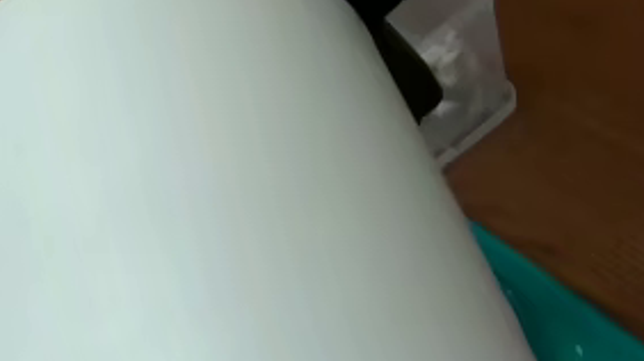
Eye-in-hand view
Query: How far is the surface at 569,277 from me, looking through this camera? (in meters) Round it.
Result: 0.49m.
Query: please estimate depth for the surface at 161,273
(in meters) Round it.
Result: 0.07m.
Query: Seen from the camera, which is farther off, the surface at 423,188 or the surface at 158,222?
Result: The surface at 423,188.
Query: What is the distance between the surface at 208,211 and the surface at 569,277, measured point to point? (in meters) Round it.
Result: 0.45m.
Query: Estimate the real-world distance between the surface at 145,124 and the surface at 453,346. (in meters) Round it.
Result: 0.04m.
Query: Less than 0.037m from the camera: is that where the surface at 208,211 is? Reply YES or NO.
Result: NO.
